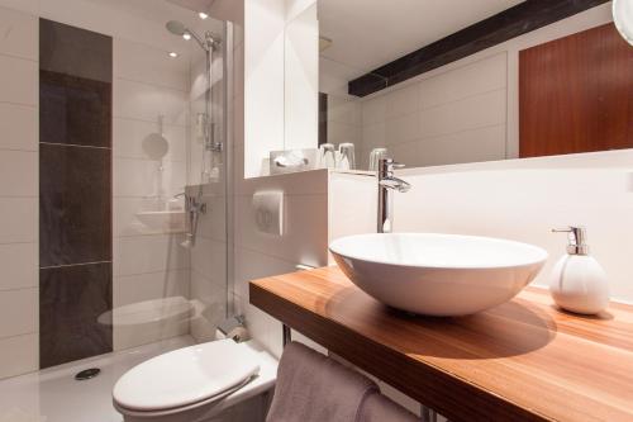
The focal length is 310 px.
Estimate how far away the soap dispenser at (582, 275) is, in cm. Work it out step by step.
Edges: (579, 226), (579, 314)
True size ~ 15.1 cm
Apparent size = 314 - 226 = 88 px
Distance from the camera = focal length * true size / apparent size = 310 * 15.1 / 88 = 53.2 cm
